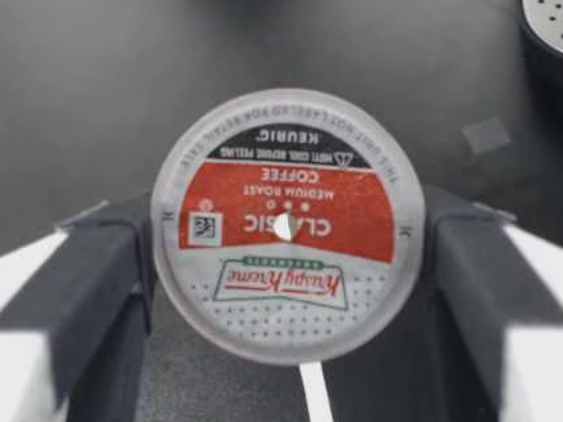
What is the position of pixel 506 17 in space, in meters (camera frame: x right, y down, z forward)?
(0.122, -0.105, 0.460)

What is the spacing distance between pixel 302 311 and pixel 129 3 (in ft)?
1.596

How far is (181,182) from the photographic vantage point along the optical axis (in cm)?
11.9

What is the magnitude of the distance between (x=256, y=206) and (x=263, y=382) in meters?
0.253

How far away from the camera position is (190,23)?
1.752 feet

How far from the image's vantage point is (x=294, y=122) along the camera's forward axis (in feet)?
0.382

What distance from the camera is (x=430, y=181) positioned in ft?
1.324

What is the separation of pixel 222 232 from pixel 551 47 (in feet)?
1.029

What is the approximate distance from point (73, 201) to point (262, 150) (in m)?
0.360

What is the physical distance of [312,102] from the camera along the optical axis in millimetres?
116

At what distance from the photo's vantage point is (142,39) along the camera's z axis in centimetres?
53.6

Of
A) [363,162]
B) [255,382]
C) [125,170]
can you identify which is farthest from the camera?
[125,170]

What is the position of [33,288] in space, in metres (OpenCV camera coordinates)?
(-0.024, 0.008, 0.083)

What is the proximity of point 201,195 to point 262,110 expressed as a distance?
15 millimetres

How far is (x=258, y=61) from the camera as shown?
493 millimetres

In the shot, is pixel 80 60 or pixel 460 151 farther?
pixel 80 60

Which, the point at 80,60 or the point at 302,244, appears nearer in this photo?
the point at 302,244

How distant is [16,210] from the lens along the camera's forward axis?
0.467 m

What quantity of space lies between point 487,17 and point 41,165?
264mm

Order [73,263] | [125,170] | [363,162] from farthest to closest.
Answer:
[125,170] > [363,162] > [73,263]

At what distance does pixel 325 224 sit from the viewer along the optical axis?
116mm

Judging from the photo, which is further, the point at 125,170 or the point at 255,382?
the point at 125,170

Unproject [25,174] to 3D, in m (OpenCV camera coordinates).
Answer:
(-0.146, -0.021, 0.484)
